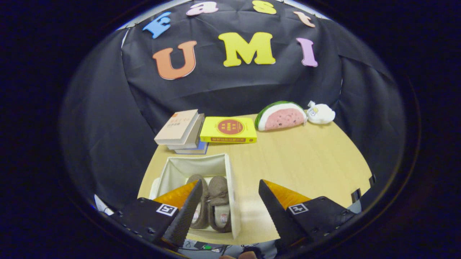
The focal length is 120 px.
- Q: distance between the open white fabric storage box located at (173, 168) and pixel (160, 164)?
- 23.1 centimeters
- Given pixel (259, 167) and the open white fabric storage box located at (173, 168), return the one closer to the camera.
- The open white fabric storage box located at (173, 168)
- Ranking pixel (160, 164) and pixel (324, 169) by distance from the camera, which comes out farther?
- Pixel (160, 164)
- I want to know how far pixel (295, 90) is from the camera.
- 75.6 centimeters
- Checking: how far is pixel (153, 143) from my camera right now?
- 87.6 centimeters
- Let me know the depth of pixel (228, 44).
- 53.5 centimeters
